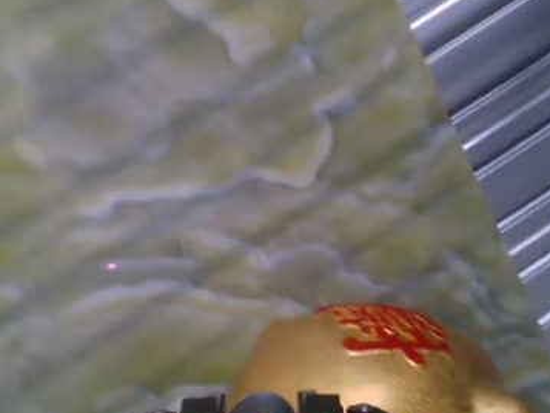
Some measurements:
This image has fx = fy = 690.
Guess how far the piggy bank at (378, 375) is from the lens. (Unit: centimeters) 31.5 cm.
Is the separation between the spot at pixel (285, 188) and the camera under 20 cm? No.
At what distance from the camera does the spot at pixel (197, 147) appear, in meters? 0.364 m.
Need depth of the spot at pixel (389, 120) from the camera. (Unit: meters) 0.391 m.
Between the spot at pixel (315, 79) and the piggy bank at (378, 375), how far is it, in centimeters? 15.8 cm.
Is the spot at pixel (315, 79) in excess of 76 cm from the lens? No.
